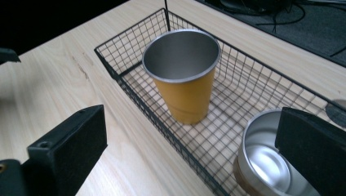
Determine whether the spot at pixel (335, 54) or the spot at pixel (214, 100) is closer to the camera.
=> The spot at pixel (214, 100)
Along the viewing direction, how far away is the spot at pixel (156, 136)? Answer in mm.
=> 265 millimeters
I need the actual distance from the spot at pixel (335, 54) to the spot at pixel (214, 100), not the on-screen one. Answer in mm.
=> 1289 millimeters
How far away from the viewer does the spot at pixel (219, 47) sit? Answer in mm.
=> 187 millimeters
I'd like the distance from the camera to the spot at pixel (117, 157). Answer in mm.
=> 253 millimeters
